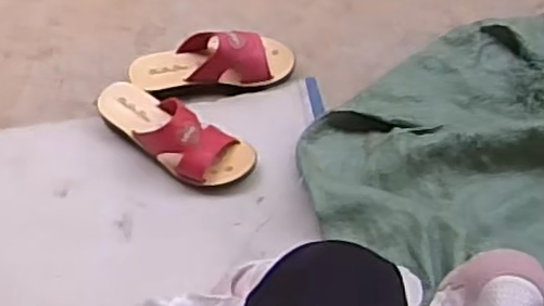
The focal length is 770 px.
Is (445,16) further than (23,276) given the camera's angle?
Yes

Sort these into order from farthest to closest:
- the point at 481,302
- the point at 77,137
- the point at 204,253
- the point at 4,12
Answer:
1. the point at 4,12
2. the point at 77,137
3. the point at 204,253
4. the point at 481,302

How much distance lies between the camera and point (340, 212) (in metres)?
0.972

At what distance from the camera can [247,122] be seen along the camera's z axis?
3.541ft

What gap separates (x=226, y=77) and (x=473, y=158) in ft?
1.193

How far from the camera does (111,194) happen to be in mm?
1039

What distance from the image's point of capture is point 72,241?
99.3cm

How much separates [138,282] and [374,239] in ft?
0.971

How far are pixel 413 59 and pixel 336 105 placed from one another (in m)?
0.144

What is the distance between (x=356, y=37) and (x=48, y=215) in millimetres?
516

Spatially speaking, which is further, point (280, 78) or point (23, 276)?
point (280, 78)

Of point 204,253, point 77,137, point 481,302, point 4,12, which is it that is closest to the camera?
point 481,302

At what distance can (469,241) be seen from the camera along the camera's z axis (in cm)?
95.8

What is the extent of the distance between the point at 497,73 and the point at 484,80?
0.072ft

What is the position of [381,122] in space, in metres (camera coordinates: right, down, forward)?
(0.154, -0.043, 1.074)

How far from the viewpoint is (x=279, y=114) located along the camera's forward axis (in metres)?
1.084

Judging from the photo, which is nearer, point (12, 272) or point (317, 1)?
point (12, 272)

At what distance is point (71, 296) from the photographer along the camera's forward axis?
947mm

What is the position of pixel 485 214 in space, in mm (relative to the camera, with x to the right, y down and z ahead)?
(290, 83, 1033)

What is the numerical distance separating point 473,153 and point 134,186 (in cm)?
46.0

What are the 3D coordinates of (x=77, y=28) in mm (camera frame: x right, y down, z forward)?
(-295, -189, 1181)

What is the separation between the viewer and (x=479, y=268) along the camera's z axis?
1.811ft

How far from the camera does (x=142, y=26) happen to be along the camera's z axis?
1189 mm
